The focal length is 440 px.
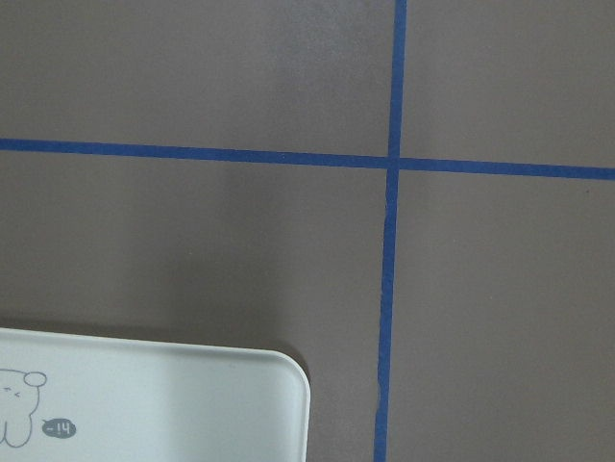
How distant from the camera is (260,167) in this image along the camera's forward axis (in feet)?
1.223

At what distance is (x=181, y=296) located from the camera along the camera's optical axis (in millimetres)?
370

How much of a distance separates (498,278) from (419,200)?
0.299ft

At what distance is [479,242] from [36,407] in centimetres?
39.1

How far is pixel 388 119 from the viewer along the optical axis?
373 mm

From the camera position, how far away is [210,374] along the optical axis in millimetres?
362

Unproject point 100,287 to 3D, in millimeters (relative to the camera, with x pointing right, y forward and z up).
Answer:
(-174, 371, -48)

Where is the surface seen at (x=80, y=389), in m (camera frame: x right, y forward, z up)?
(-0.187, 0.364, -0.132)

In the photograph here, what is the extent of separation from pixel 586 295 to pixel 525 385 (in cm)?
9.0

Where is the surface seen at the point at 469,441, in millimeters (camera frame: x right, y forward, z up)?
(132, 362, -173)

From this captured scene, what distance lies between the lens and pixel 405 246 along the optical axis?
36.9cm

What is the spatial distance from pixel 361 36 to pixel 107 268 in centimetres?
29.0

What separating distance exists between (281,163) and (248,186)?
34 mm

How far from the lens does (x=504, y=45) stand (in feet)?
1.226

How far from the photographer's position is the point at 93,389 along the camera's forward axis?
364 mm

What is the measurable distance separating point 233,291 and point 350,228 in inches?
4.33

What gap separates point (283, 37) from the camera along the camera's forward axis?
0.377m

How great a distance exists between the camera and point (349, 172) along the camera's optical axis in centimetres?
37.2
